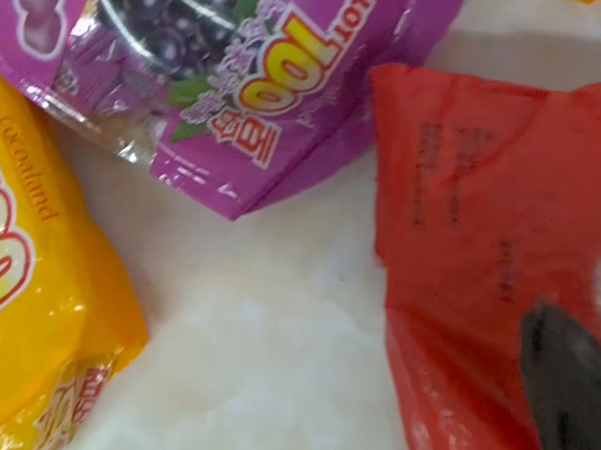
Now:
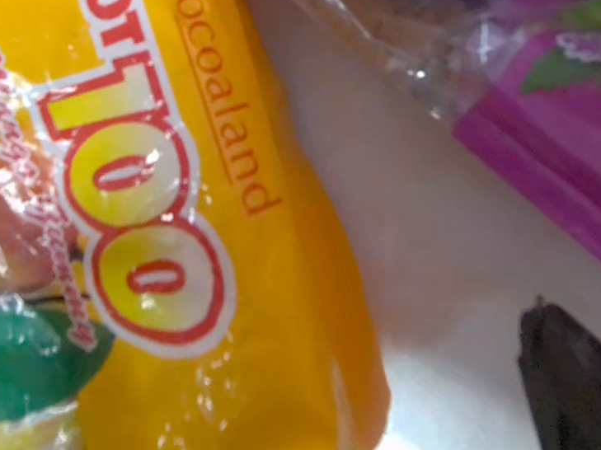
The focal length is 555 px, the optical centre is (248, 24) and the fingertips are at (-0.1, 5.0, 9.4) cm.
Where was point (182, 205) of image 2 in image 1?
[8, 225]
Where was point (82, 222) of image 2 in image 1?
out of view
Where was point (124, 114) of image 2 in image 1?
out of view
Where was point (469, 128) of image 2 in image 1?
[156, 168]
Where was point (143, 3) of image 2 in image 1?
out of view
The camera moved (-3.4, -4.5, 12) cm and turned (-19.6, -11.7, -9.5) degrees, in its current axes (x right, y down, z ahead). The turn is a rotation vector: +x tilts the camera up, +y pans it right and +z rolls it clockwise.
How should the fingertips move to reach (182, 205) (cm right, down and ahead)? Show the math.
Match in image 1: (8, 225)
Lens distortion: small
Without the rotation = (8, 225) rotated by (19.6, 11.7, 9.5) degrees = (130, -7)
Shift in y = -7 - 205 = -212 px
Pixels from centre = -7 - 24 = -31 px
Depth = (focal length * move down - pixels from centre * move ahead) / shift = (555 * (-4.5) - (-31) * 12) / (-212) = (-2497.5 - (-372)) / (-212) = -2125.5 / (-212) = 10.0 cm
Right of the camera ~ -1.2 cm
Down from the camera ~ 3.1 cm
Offset = (right, down, depth) - fingertips = (-1.2, 3.1, 10.0) - (-0.1, 5.0, 9.4) = (-1.1, -1.9, 0.6) cm
Between the fingers? maybe
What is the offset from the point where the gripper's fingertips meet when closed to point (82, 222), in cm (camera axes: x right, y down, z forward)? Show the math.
Match in image 1: out of view, so can't triangulate
Estimated depth ~ 10.2 cm
Right of the camera ~ -3.1 cm
Down from the camera ~ 3.4 cm
Offset = (right, down, depth) - fingertips = (-3.1, 3.4, 10.2) - (-0.1, 5.0, 9.4) = (-3.0, -1.6, 0.8) cm
Between the fingers? maybe
